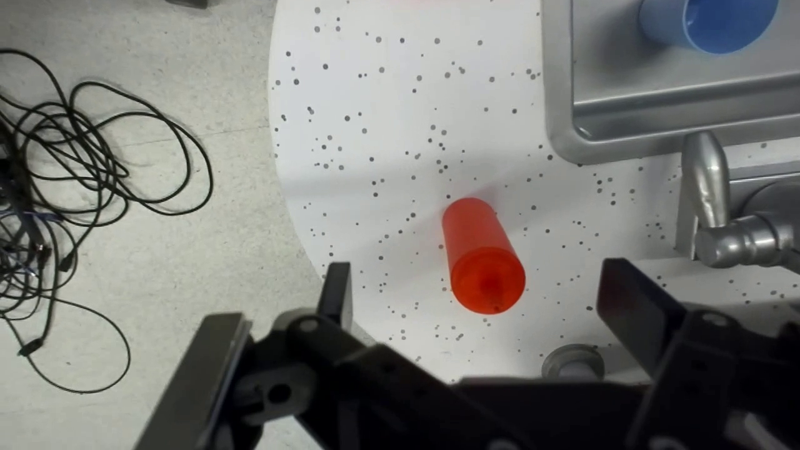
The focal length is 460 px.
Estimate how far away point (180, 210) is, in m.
0.894
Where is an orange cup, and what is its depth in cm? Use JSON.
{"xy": [487, 272], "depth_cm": 20.3}
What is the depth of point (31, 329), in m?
1.006
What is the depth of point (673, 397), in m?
0.082
